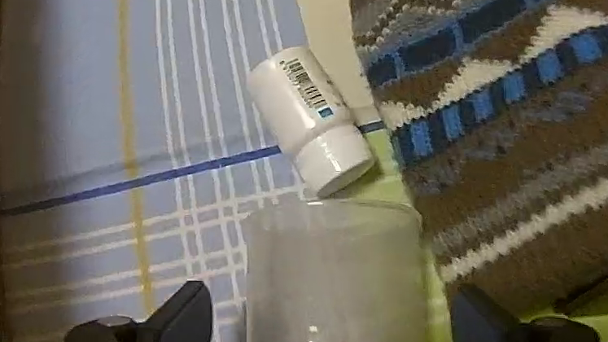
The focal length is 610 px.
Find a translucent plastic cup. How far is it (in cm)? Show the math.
Location: (335, 274)
Opposite edges: (248, 331), (426, 326)
Size in pixels = sqrt((426 - 248)^2 + (331 - 326)^2) = 178 px
Real size: about 5.8 cm
Distance = focal length * real size / size in pixels = 610 * 5.8 / 178 = 19.9 cm
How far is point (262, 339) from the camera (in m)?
0.187
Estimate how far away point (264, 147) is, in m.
0.219
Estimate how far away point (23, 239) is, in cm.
20.3
